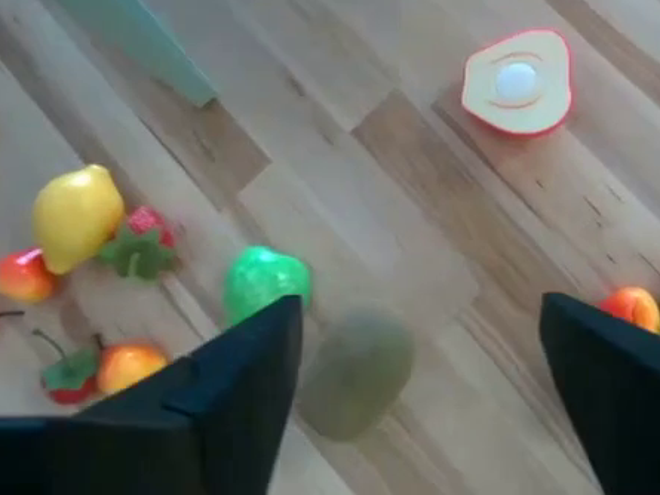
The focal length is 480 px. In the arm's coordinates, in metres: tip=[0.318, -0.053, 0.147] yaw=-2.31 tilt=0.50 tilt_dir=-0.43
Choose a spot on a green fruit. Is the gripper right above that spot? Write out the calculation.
Green fruit: at (261, 283)
Where the gripper would land: (452, 295)
Offset right in the image: about -0.099 m
Offset up in the image: about 0.007 m
Image right, in the arm's axes = (cos(yaw), sin(yaw)) = (cos(-2.31), sin(-2.31)) = (-0.674, -0.739)
Image up, in the arm's axes = (-sin(yaw), cos(yaw)) = (0.739, -0.674)
Move = offset right * image right + offset up * image up = -0.099 * (-0.674, -0.739) + 0.007 * (0.739, -0.674) = (0.072, 0.068) m
Target = tip + move = (0.318, -0.053) + (0.072, 0.068) = (0.390, 0.015) m
Distance to move = sqrt(0.072^2 + 0.068^2) = 0.099 m
Lined up (within 0.02 m)? 0.099 >= 0.02, so no
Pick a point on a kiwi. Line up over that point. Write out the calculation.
Kiwi: at (356, 369)
Where the gripper would land: (452, 295)
Offset right in the image: about -0.043 m
Offset up in the image: about -0.034 m
Image right, in the arm's axes = (cos(yaw), sin(yaw)) = (cos(-2.31), sin(-2.31)) = (-0.674, -0.739)
Image up, in the arm's axes = (-sin(yaw), cos(yaw)) = (0.739, -0.674)
Move = offset right * image right + offset up * image up = -0.043 * (-0.674, -0.739) + (-0.034) * (0.739, -0.674) = (0.004, 0.055) m
Target = tip + move = (0.318, -0.053) + (0.004, 0.055) = (0.322, 0.002) m
Distance to move = sqrt(0.004^2 + 0.055^2) = 0.055 m
Lined up to begin with (within 0.02 m)? 0.055 >= 0.02, so no
